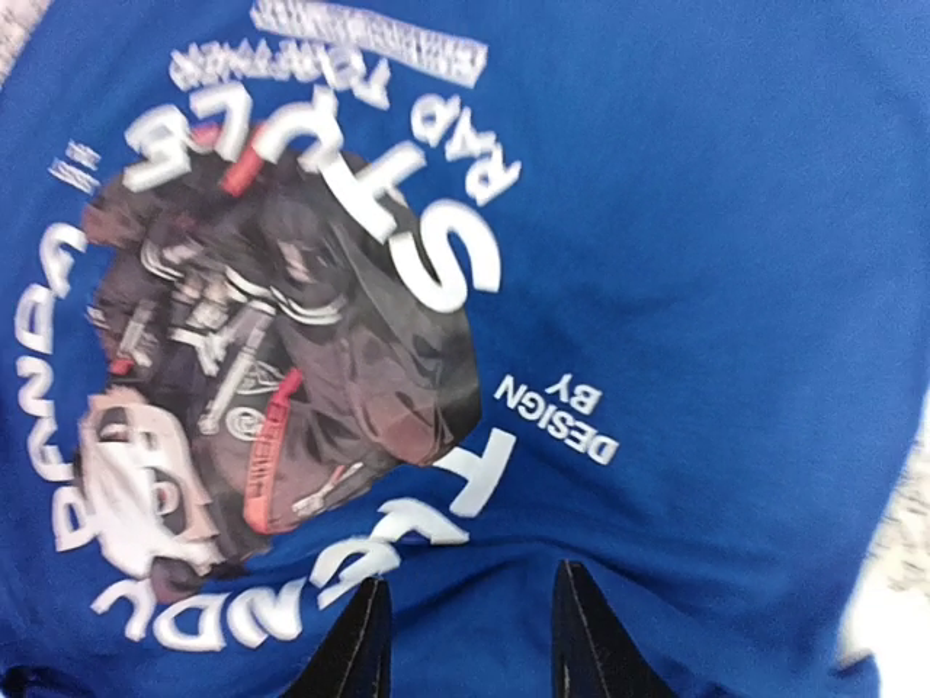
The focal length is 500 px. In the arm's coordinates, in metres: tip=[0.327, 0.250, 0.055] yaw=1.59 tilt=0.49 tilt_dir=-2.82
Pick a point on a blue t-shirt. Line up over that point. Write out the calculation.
Blue t-shirt: pixel (446, 297)
Where the gripper would land: (480, 531)
Gap right in the image ≈ -0.009 m
Gap up in the image ≈ 0.065 m
Image right, in the arm's axes = (cos(yaw), sin(yaw)) = (cos(1.59), sin(1.59)) = (-0.019, 1.000)
Image up, in the arm's axes = (-sin(yaw), cos(yaw)) = (-1.000, -0.019)
Move = gap right * image right + gap up * image up = -0.009 * (-0.019, 1.000) + 0.065 * (-1.000, -0.019) = (-0.065, -0.010) m
Goal = tip + move = (0.327, 0.250) + (-0.065, -0.010) = (0.262, 0.240) m
Distance to move = sqrt((-0.065)^2 + (-0.010)^2) = 0.066 m
Lined up before the move (within 0.02 m)? 0.066 >= 0.02, so no
